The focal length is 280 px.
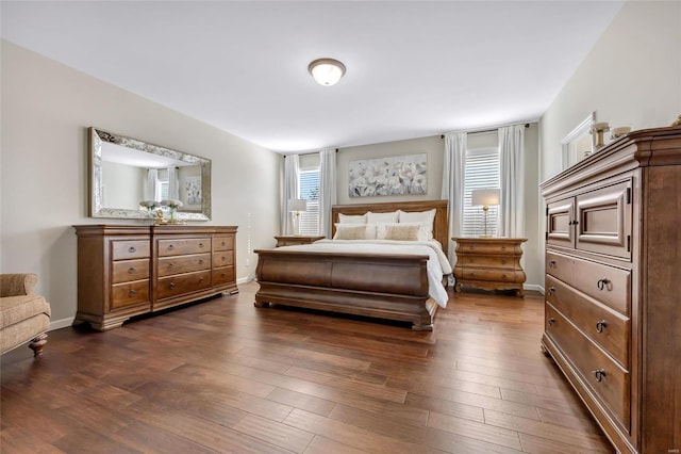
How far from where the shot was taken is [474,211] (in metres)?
4.66

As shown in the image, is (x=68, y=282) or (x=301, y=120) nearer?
(x=68, y=282)

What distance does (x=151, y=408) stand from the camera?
1.50 meters

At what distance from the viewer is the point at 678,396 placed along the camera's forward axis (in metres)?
0.98

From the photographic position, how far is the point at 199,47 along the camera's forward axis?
2494mm

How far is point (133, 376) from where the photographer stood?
5.97 ft

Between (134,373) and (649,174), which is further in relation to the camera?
(134,373)

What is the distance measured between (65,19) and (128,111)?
1.19 meters

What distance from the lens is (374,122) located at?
14.0 feet

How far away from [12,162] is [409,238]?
4239 mm

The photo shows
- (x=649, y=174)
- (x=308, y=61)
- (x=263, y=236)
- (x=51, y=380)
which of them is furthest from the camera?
(x=263, y=236)

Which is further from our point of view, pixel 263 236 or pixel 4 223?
pixel 263 236

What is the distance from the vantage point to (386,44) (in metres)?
2.45

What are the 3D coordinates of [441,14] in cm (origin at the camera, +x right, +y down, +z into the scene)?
(75, -159, 212)

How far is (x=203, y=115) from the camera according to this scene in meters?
4.02

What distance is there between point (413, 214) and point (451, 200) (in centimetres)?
68

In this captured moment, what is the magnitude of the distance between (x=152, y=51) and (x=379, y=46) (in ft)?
6.66

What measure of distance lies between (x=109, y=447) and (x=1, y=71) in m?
3.14

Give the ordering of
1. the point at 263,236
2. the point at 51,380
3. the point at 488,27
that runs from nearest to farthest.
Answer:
the point at 51,380 < the point at 488,27 < the point at 263,236

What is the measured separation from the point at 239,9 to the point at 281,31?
34 centimetres

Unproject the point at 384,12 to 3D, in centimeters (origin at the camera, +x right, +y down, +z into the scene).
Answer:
(33, -158, 209)

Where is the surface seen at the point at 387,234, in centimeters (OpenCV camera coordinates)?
(72, 12, 432)

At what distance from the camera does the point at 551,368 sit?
1905 mm
